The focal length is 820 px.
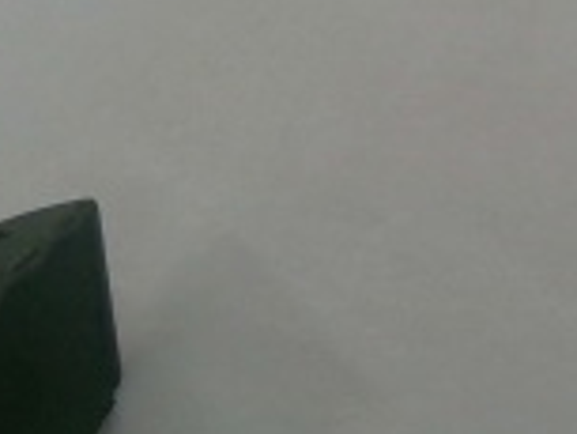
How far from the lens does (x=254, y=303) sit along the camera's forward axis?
0.339 ft

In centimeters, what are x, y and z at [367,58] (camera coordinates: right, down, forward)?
(1.1, -2.3, 11.6)

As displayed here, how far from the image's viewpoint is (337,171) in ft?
0.357

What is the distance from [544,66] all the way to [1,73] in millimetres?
77

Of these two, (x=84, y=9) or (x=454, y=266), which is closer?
(x=454, y=266)

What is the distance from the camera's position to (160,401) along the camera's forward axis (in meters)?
0.101

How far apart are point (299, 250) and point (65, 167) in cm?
3.4

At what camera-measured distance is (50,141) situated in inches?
4.63

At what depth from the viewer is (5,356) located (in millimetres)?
71

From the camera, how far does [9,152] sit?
0.118 metres

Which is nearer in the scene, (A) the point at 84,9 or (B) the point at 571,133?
(B) the point at 571,133

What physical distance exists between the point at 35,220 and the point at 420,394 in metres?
0.046

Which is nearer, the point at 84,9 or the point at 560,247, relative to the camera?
the point at 560,247

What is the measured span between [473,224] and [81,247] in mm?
47

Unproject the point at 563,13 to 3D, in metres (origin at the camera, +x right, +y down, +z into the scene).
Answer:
(0.040, -0.030, 0.114)

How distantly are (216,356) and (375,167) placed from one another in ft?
0.102

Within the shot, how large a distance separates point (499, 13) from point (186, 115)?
4.7cm

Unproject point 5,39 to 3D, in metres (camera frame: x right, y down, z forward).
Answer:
(-0.040, -0.026, 0.126)

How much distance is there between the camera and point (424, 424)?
9.4 cm

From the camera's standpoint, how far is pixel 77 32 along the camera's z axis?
0.125 meters

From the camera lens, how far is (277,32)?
120 mm
